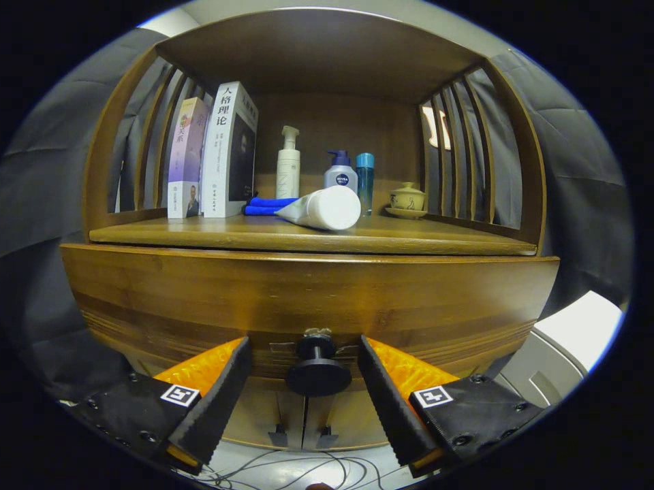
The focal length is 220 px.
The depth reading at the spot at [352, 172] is 38 centimetres.
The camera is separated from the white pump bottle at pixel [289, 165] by 38 centimetres.
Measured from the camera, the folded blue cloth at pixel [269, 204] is 33 centimetres away.
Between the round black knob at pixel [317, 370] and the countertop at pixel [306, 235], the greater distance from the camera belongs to the countertop.
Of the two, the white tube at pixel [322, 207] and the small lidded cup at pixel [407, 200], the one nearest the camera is the white tube.
